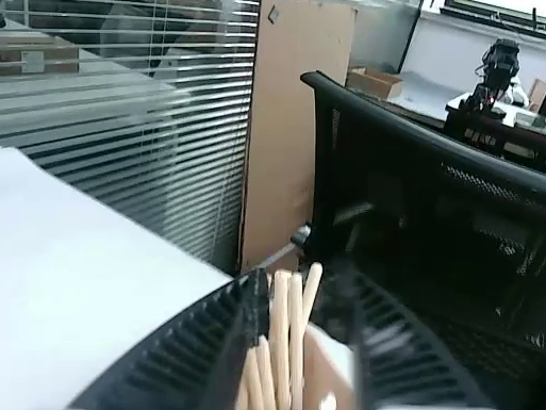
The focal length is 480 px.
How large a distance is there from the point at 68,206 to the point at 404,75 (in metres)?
1.714

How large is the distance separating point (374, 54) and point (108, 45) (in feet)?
3.734

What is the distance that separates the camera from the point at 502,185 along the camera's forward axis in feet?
1.499

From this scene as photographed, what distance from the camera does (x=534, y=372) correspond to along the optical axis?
2.068ft

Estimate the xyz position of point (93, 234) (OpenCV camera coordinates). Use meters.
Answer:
(-0.199, 0.033, 0.543)

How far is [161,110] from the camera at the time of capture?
103.0 centimetres

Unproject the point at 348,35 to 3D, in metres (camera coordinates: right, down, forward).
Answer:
(0.213, -0.478, 1.348)

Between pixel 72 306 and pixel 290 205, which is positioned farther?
pixel 290 205

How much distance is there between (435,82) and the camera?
6.440 feet

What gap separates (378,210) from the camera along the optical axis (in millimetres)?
668

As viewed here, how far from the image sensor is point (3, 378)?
0.362m

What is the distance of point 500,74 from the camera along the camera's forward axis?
40.52 inches

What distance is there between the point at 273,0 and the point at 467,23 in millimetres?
1130

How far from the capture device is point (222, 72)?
1.132 m

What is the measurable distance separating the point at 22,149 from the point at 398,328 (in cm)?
84.8

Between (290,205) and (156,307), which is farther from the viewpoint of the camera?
(290,205)

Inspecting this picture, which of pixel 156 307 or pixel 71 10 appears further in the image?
pixel 71 10
